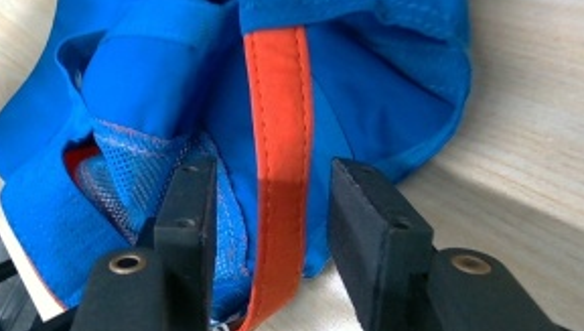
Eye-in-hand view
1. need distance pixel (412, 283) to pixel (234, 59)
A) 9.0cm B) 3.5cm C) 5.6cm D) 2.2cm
A) 9.0cm
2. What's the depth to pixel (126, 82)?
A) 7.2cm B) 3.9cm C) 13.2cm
C) 13.2cm
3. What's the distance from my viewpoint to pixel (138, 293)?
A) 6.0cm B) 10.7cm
A) 6.0cm
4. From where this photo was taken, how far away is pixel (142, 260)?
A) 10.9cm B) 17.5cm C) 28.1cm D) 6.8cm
D) 6.8cm
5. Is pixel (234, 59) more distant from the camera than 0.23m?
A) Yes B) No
B) No
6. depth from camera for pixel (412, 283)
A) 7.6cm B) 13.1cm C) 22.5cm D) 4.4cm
A) 7.6cm
